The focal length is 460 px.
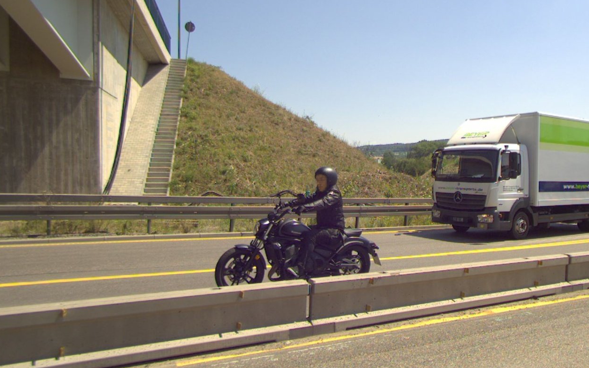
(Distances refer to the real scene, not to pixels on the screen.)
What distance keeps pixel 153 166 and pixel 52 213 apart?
26.1ft

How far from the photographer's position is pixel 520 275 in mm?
5797

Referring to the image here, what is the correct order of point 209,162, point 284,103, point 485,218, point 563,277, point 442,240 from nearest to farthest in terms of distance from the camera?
point 563,277 → point 442,240 → point 485,218 → point 209,162 → point 284,103

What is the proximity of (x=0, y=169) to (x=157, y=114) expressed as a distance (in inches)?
300

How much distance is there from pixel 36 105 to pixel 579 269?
1532 cm

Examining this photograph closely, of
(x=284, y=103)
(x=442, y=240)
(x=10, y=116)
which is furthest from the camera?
(x=284, y=103)

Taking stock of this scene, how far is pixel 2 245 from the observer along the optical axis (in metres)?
9.21

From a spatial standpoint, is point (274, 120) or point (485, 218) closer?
point (485, 218)

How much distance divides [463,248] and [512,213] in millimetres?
3360

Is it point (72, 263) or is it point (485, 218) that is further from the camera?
point (485, 218)

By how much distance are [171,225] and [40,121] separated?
5535 mm

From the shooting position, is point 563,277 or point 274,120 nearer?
point 563,277

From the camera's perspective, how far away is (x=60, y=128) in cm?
1544

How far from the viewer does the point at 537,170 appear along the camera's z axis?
41.0 feet

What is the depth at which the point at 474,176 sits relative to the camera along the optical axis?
1240 centimetres

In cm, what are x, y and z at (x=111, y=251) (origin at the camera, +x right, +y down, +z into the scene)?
(-322, 116, 868)

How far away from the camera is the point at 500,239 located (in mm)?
11050

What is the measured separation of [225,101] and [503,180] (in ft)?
49.9

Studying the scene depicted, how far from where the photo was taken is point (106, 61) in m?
17.1

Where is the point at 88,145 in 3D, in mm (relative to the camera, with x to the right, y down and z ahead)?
(-6554, -1180, 15763)

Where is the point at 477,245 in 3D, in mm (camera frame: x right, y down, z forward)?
(4199, 1349, 10213)

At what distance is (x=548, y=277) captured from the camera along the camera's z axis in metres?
5.98

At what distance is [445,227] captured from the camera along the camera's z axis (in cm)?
1394
